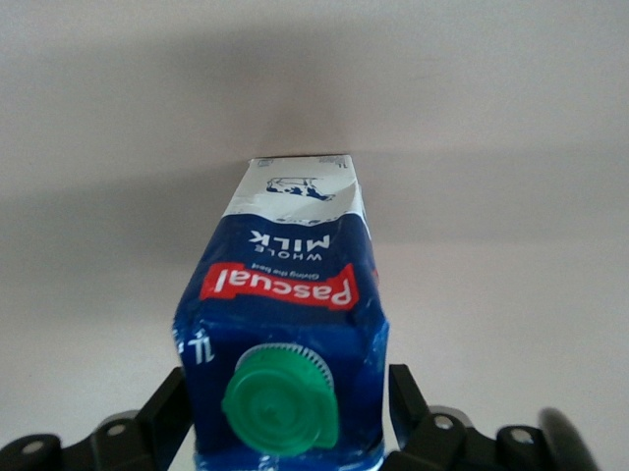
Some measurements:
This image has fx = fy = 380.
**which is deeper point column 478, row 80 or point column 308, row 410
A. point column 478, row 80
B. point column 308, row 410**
A

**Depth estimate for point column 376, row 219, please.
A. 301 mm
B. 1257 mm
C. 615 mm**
A

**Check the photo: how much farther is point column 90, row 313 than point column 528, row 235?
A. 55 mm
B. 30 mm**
A

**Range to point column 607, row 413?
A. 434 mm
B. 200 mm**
A

